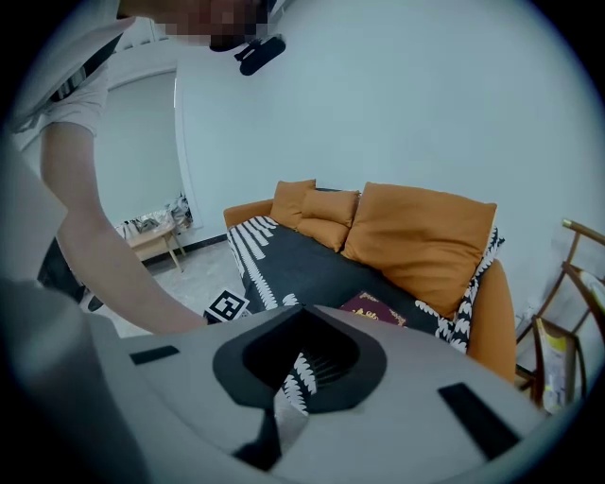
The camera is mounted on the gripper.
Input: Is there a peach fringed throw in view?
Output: No
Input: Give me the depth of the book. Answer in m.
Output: Roughly 0.340 metres.
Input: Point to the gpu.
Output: The camera can't see the gpu from here.
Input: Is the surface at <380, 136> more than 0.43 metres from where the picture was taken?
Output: Yes
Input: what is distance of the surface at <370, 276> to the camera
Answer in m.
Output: Close to 0.513 metres.
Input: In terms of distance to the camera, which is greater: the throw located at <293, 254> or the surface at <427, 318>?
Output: The throw located at <293, 254>, it's more distant.
